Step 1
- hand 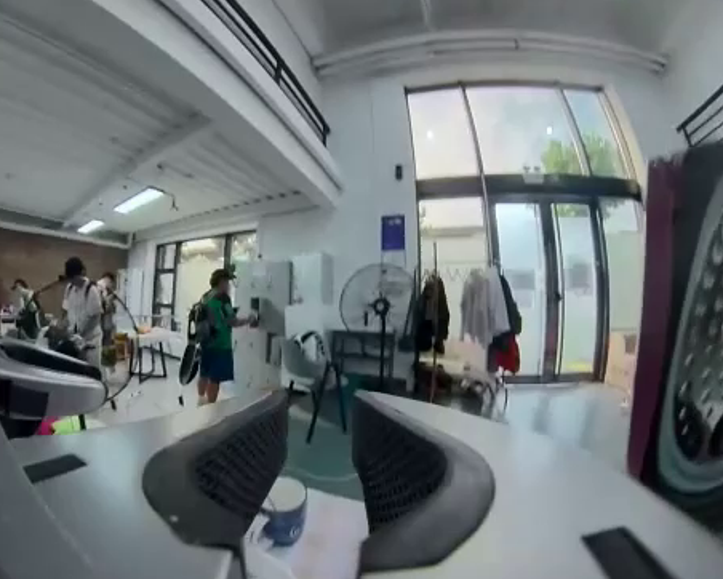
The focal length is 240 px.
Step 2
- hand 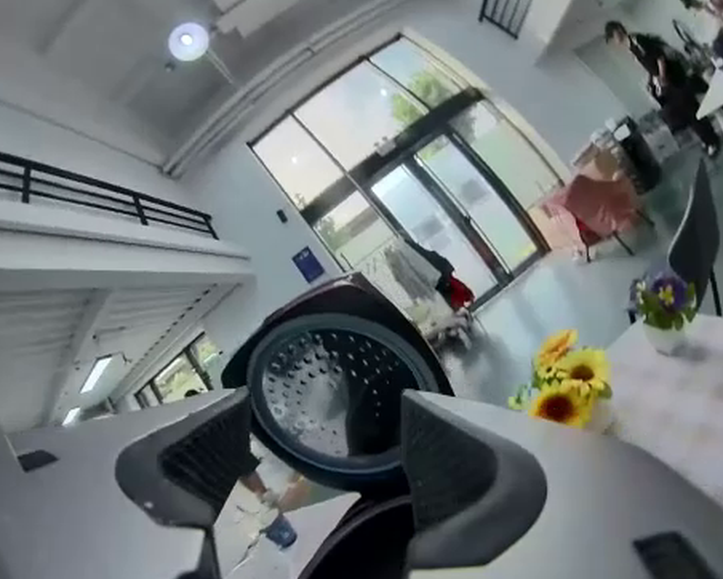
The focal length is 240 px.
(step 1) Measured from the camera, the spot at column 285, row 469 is 125 cm away.
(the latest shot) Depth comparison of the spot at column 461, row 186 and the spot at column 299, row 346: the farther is the spot at column 461, row 186.
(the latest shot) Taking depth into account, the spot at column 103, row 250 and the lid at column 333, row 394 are 211 cm apart.
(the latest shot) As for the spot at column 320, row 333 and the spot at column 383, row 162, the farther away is the spot at column 383, row 162.
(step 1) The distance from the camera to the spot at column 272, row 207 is 334 cm.
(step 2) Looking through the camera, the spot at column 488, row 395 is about 168 cm away.
